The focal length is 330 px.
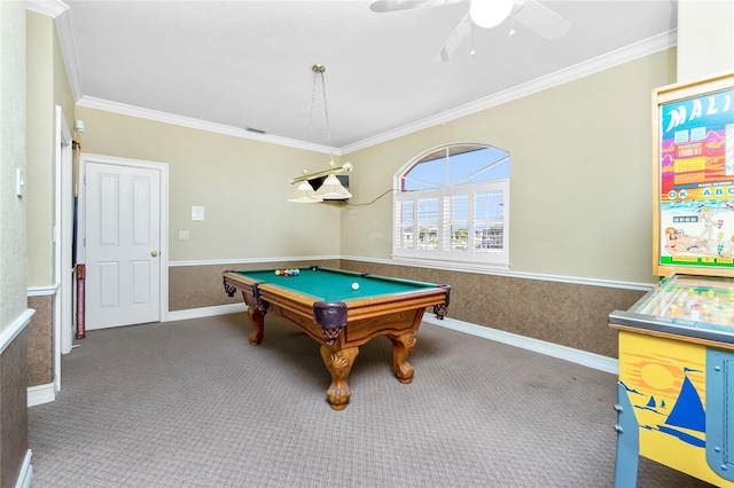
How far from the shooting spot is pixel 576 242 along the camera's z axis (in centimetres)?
317

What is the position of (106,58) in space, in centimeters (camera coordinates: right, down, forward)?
(-237, -168, 300)

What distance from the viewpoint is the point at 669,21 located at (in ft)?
7.94

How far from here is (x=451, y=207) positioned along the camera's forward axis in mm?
4344

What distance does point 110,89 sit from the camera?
362 centimetres

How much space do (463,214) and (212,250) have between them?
3.55 m

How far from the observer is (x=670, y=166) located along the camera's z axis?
2.00 meters

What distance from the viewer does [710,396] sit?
95 centimetres

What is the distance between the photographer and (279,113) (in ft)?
14.1

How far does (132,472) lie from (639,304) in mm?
2451

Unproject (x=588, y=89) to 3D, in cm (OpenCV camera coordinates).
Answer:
(205, -143, 305)

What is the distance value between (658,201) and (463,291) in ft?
7.53

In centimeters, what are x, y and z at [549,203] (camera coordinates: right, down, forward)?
(186, -41, 335)

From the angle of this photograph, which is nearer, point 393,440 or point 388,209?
point 393,440

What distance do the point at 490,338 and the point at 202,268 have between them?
12.9 ft

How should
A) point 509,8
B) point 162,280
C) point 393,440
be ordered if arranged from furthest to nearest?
point 162,280, point 393,440, point 509,8

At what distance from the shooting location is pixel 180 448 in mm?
1840

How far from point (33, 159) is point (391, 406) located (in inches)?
118

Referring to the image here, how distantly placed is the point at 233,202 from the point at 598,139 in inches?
179

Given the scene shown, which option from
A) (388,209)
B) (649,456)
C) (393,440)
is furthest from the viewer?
(388,209)

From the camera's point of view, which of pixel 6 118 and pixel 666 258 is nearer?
pixel 6 118

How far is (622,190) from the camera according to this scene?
287 centimetres

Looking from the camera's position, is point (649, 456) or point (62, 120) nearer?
point (649, 456)
